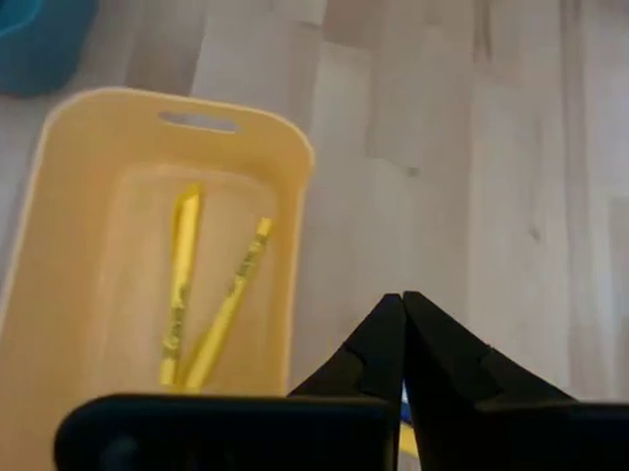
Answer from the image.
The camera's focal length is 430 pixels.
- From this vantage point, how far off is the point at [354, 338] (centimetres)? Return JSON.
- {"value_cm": 7.7}
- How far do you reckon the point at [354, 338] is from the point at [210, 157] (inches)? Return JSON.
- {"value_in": 10.3}
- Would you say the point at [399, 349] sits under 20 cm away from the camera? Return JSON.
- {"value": true}
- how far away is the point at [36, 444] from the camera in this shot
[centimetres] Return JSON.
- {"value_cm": 23.2}
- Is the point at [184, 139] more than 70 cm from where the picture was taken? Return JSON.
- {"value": false}
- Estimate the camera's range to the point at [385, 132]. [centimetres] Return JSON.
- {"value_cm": 35.2}
